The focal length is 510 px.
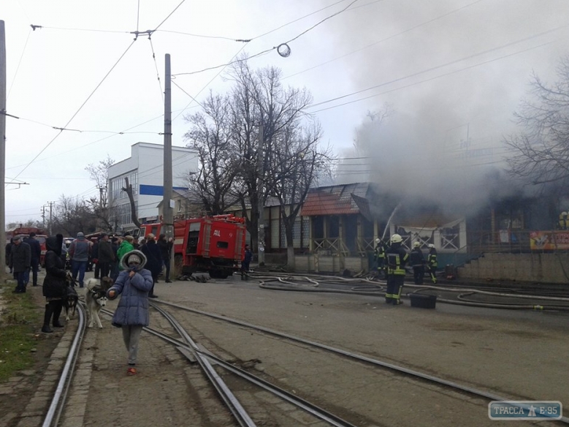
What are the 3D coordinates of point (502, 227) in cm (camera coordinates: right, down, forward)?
(998, 65, 2310)

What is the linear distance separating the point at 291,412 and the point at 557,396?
8.75 ft

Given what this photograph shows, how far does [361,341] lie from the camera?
777 centimetres

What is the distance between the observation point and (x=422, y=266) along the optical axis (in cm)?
1701

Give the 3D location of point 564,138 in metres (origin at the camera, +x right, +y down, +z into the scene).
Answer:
(8.25, -2.20, 14.86)

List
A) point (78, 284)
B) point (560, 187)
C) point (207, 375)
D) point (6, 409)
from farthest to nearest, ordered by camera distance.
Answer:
point (560, 187)
point (78, 284)
point (207, 375)
point (6, 409)

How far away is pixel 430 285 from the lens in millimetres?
17544

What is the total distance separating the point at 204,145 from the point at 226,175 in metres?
3.46

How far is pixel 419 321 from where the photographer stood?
978 cm

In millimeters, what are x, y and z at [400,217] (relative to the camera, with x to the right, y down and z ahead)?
(5882, 203, 25605)

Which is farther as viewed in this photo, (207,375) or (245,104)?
(245,104)

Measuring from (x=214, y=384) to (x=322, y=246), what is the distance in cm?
2578

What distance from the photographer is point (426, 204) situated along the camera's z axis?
24417 mm

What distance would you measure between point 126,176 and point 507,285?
175 ft

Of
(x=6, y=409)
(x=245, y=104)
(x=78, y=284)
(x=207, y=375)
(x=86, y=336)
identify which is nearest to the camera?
(x=6, y=409)

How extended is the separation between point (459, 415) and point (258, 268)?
23.9m

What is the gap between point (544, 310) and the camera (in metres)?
11.4

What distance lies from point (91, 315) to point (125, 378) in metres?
3.57

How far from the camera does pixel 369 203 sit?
1095 inches

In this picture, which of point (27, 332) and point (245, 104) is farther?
point (245, 104)

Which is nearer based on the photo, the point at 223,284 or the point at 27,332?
the point at 27,332

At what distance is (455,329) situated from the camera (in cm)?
887

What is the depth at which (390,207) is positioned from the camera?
1044 inches
